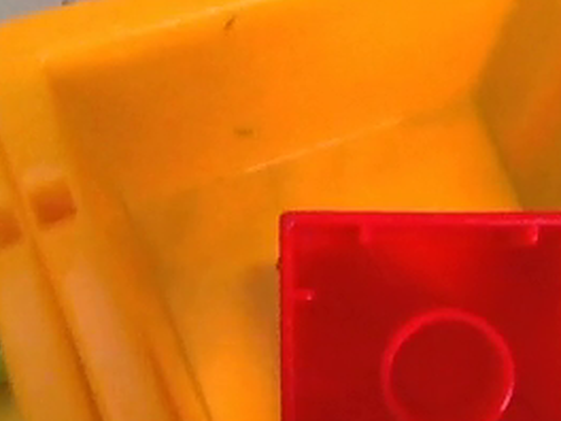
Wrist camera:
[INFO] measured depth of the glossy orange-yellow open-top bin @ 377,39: 185 mm.
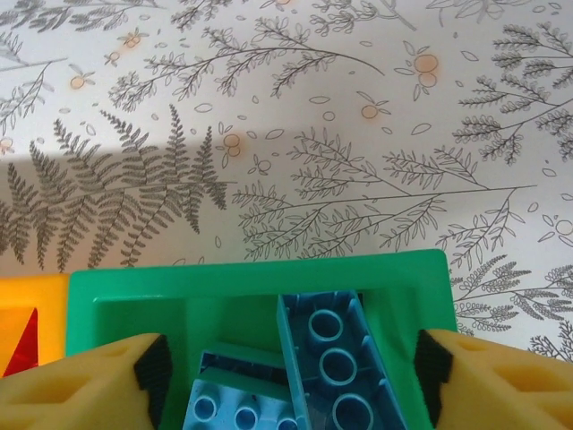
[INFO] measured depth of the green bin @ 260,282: 109 mm.
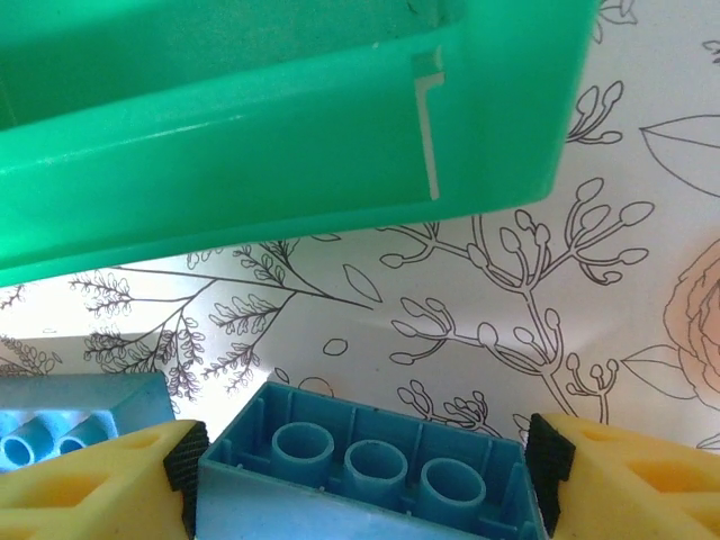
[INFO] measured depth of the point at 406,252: 95 mm.
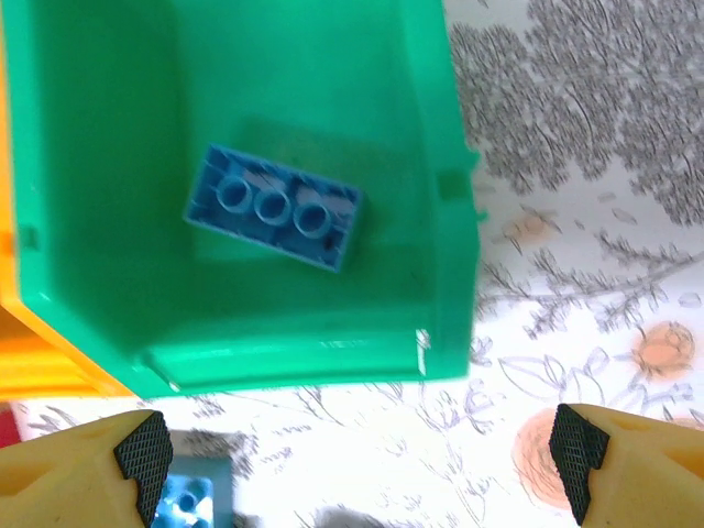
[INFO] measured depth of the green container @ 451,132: 100 mm.
